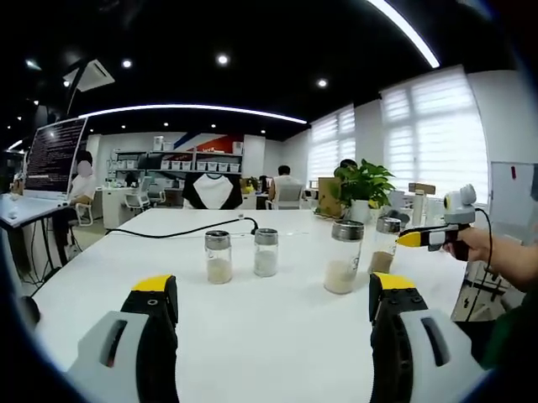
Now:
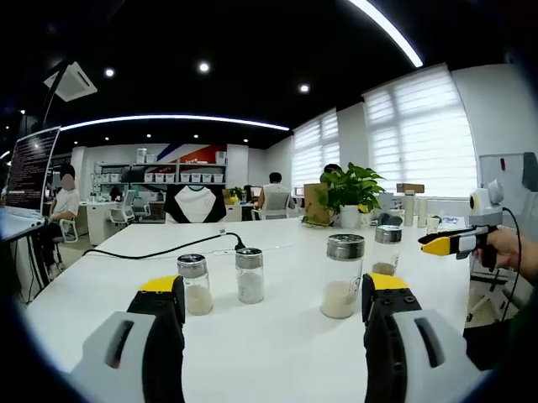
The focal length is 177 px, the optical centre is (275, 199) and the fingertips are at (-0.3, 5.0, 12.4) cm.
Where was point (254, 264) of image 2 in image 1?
[270, 241]
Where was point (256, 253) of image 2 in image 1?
[273, 232]
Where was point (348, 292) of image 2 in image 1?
[347, 270]
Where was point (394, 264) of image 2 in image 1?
[392, 252]
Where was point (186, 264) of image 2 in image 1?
[213, 238]
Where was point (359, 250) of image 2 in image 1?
[358, 233]
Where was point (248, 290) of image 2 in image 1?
[263, 265]
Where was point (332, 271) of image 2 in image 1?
[335, 251]
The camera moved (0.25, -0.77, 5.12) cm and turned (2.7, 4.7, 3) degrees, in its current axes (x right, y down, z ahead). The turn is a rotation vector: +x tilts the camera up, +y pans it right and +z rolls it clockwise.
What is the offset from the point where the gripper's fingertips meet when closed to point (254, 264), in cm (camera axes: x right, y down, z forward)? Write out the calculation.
In image 1: (270, 241)
Lens distortion: too large to triangulate
Estimated depth: about 25.5 cm
Right of the camera: about -3.1 cm
Down from the camera: about 9.8 cm
Offset = (right, down, depth) - fingertips = (-3.1, 9.8, 25.5) - (-0.3, 5.0, 12.4) = (-2.8, 4.8, 13.1) cm
Would closing now pinch that exact spot? no
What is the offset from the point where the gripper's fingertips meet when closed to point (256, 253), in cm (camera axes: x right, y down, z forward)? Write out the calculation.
In image 1: (273, 232)
Lens distortion: too large to triangulate
Estimated depth: about 26.7 cm
Right of the camera: about -2.8 cm
Down from the camera: about 8.3 cm
Offset = (right, down, depth) - fingertips = (-2.8, 8.3, 26.7) - (-0.3, 5.0, 12.4) = (-2.5, 3.3, 14.3) cm
Would closing now pinch that exact spot? no
